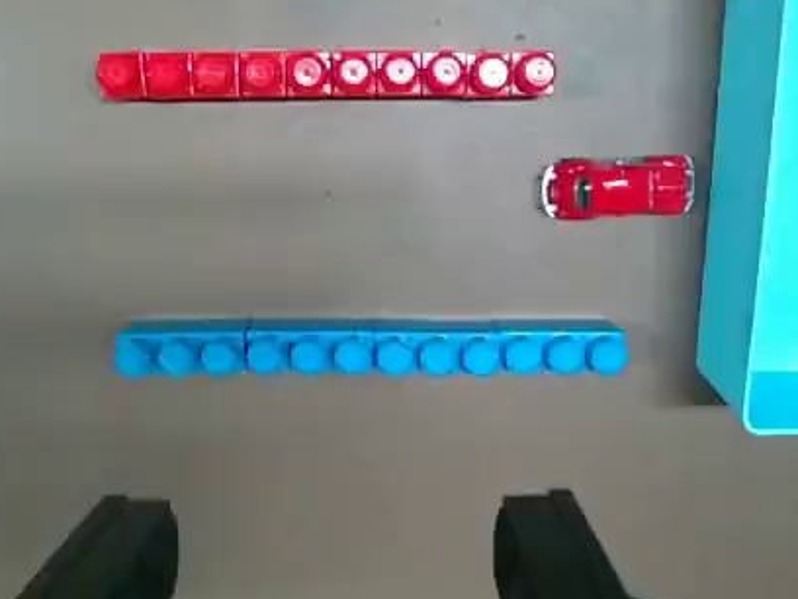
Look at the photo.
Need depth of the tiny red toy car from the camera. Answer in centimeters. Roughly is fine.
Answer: 55
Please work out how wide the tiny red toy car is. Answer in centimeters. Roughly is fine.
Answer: 4
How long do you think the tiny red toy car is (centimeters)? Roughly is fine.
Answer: 11
